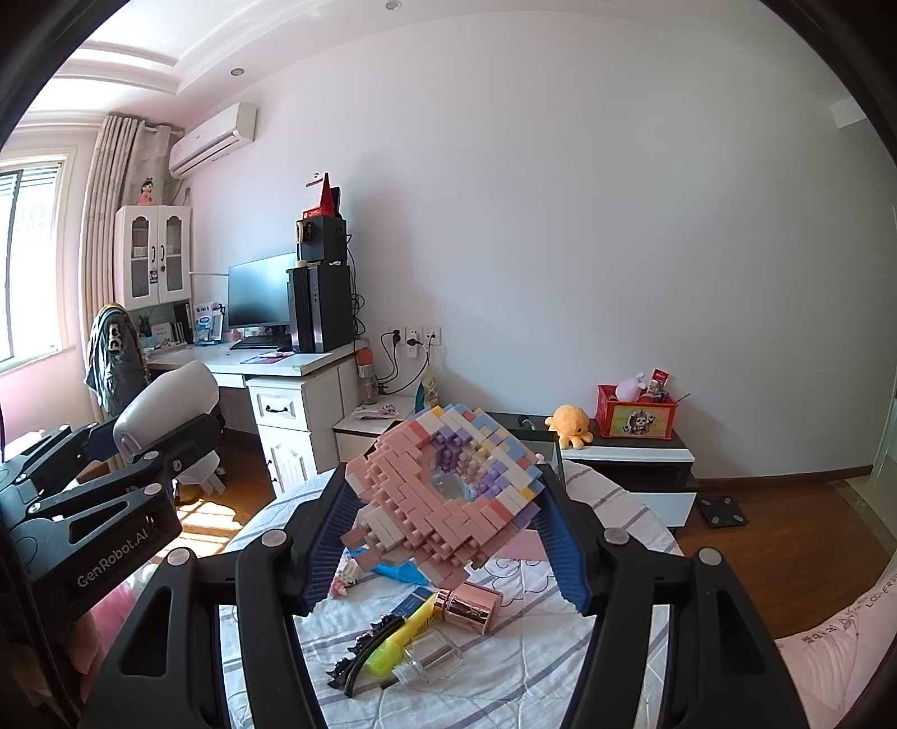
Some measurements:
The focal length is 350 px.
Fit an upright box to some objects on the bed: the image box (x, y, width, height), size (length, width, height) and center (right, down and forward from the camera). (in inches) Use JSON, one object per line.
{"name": "yellow tube", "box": [365, 593, 73, 84], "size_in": [3.6, 0.7, 0.9], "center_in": [-1.4, 9.4, 9.0]}

